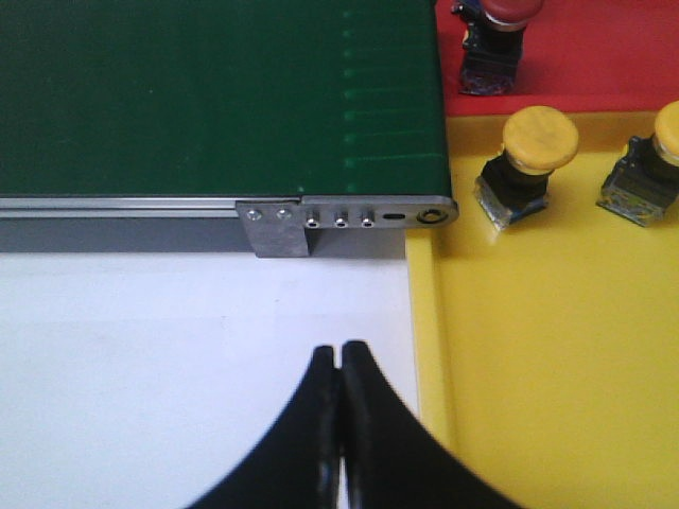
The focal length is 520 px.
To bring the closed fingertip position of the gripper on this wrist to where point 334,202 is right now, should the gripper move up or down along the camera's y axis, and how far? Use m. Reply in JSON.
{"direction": "up", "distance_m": 0.053}

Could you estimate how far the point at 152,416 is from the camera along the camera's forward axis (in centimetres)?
29.0

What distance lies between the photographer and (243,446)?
282 millimetres

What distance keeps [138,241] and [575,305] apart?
0.27m

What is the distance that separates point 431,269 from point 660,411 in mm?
141

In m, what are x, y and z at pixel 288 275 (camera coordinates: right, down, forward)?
(-0.035, 0.020, 0.326)

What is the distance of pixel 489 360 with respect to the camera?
294mm

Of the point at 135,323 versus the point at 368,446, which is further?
the point at 135,323

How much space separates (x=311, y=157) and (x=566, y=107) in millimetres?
170

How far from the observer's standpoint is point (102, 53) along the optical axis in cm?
31.0

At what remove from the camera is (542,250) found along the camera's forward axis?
32.2 cm

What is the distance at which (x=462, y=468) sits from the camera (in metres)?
0.07

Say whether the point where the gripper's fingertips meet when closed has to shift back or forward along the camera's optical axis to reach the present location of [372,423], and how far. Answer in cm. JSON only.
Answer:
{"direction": "back", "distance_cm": 3.6}

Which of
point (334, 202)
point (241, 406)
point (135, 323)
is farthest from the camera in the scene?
point (135, 323)

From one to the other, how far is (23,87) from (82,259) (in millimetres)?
107

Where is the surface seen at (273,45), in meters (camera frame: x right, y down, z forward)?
(-0.042, -0.118, 0.310)

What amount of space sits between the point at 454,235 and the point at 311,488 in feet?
0.91

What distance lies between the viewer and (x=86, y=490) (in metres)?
0.28

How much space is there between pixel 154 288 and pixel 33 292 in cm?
7.5

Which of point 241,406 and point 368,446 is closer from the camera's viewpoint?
point 368,446

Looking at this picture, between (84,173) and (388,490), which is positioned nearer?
(388,490)

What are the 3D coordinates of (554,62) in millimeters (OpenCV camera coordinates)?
(154, -133, 383)

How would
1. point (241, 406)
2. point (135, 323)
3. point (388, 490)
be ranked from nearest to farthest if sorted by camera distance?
point (388, 490), point (241, 406), point (135, 323)

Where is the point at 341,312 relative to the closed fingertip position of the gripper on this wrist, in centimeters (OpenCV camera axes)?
(-0.2, 1.0, 19.7)

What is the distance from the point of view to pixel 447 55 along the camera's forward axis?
1.277 feet

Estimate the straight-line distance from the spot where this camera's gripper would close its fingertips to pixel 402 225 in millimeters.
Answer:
170

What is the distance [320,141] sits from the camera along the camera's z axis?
280 mm
